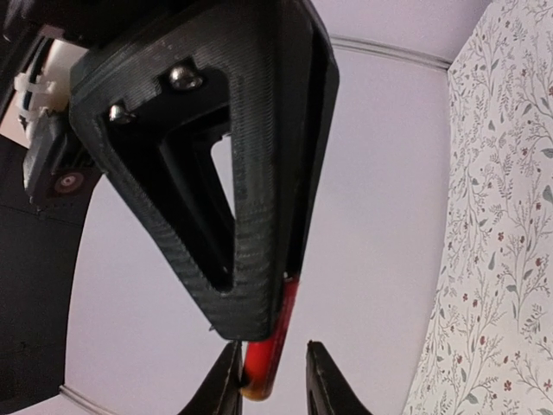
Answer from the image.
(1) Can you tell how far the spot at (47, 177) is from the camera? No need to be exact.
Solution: around 10 centimeters
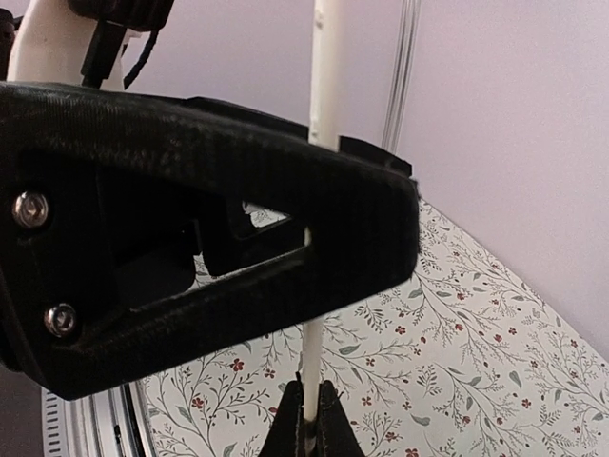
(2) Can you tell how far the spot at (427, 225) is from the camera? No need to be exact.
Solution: around 71 centimeters
